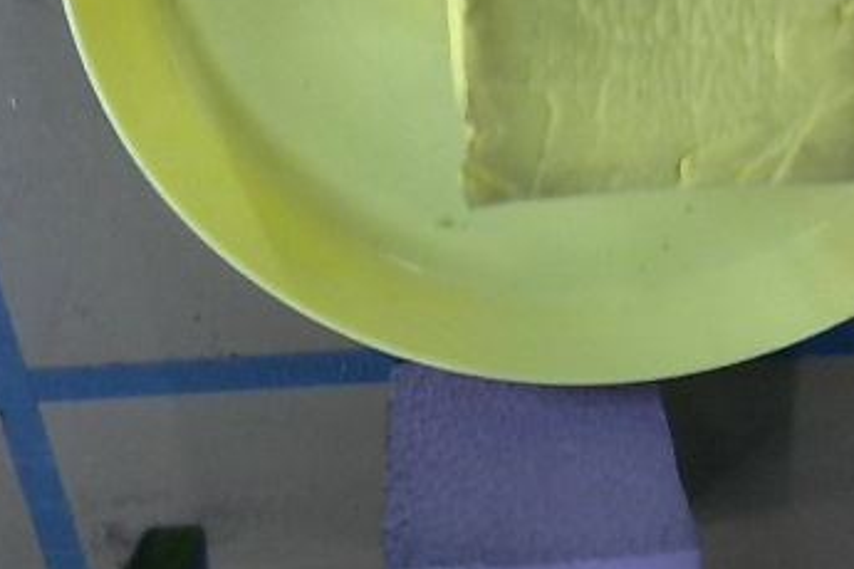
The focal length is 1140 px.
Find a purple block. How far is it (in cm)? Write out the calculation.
Location: (538, 538)
Endpoints: (384, 539), (696, 539)
Size in the image = 696 - 384 = 312 px
True size: about 5.7 cm
Depth = focal length * true size / size in the image = 1140 * 5.7 / 312 = 20.8 cm
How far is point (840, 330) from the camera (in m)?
0.257
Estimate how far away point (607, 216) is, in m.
0.237
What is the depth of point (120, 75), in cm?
20.6
